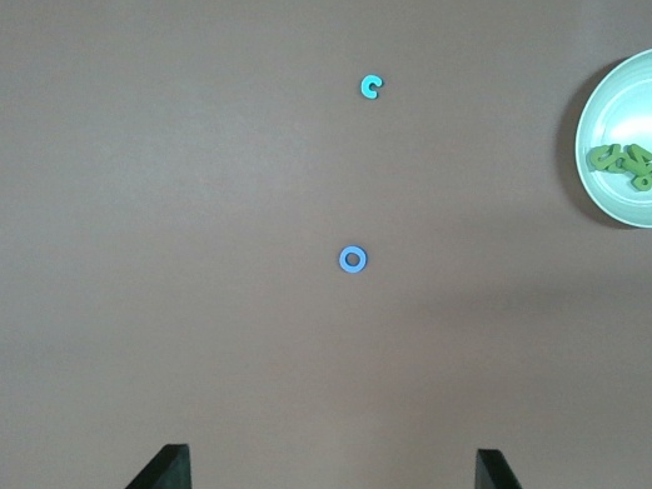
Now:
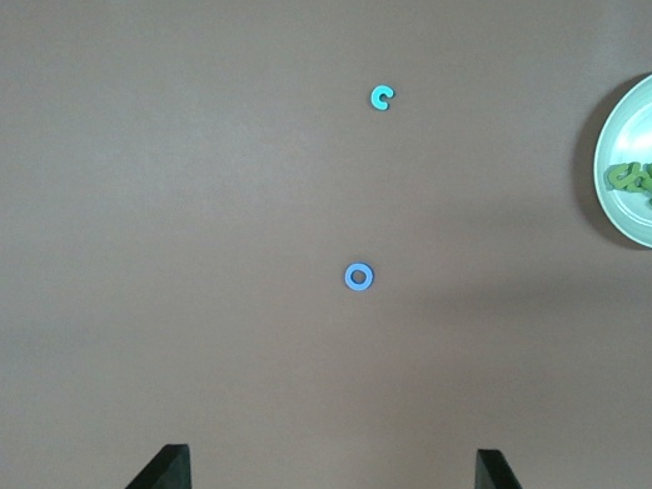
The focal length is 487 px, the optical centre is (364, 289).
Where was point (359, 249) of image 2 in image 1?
[353, 232]
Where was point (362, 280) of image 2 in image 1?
[356, 263]
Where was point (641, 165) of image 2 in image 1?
[621, 147]
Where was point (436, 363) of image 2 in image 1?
[429, 342]
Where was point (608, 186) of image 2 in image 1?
[590, 168]
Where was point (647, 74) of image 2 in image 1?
[624, 58]
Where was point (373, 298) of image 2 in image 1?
[367, 279]
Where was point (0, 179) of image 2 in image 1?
[11, 172]
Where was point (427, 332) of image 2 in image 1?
[419, 312]
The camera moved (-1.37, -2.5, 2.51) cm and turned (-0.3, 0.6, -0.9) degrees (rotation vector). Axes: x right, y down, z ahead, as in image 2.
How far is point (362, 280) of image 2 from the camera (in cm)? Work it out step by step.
Match in image 1: (356, 263)
Lens distortion: small
With the camera's turn undone = (356, 263) rotated by (0.3, -0.6, 0.9) degrees = (351, 260)
Parallax in y = 260 - 280 = -20 px
Pixels from centre = 260 - 289 = -29 px
Depth = (focal length × move down - pixels from centre × move ahead) / parallax = (487 × (-2.5) - (-29) × 2.51) / (-20) = (-1217.5 - (-72.79)) / (-20) = -1144.71 / (-20) = 57.2 cm
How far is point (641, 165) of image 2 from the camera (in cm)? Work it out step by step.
Match in image 1: (621, 147)
Lens distortion: small
With the camera's turn undone = (621, 147) rotated by (0.3, -0.6, 0.9) degrees = (617, 149)
Parallax in x = 617 - 641 = -24 px
Pixels from centre = 617 - 364 = 253 px
Depth = (focal length × move right - pixels from centre × move ahead) / parallax = (487 × (-1.37) - 253 × 2.51) / (-24) = (-667.19 - 635.03) / (-24) = -1302.22 / (-24) = 54.3 cm
